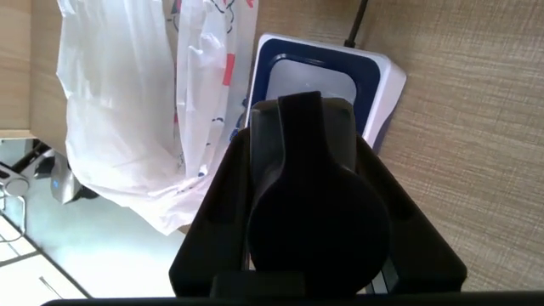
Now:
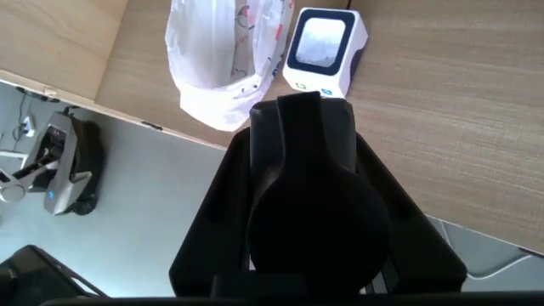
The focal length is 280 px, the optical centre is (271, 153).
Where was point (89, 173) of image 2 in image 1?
hidden
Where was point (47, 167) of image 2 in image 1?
[44, 155]
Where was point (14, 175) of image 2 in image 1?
[13, 169]
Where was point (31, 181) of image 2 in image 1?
[33, 170]
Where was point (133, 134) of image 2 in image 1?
hidden
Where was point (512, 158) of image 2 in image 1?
out of view
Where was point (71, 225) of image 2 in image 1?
[87, 205]
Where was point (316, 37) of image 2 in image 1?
hidden
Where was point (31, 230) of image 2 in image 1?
[54, 208]
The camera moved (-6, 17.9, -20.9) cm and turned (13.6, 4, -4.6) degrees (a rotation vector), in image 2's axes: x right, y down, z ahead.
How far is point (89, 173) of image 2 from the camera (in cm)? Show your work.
In image 1: hidden, so can't triangulate
Depth by eye ≈ 166.9 cm
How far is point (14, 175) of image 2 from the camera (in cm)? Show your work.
In image 1: (13, 169)
Lens distortion: small
Without the rotation = (13, 169) rotated by (-13.6, -4, 4.6) degrees = (-39, 217)
Parallax in x = -39 - 14 = -53 px
Pixels from centre = -39 - 271 = -310 px
Depth = (focal length * move right - pixels from centre * move ahead) / parallax = (280 * (-6) - (-310) * (-20.9)) / (-53) = (-1680 - 6479) / (-53) = -8159 / (-53) = 153.9 cm
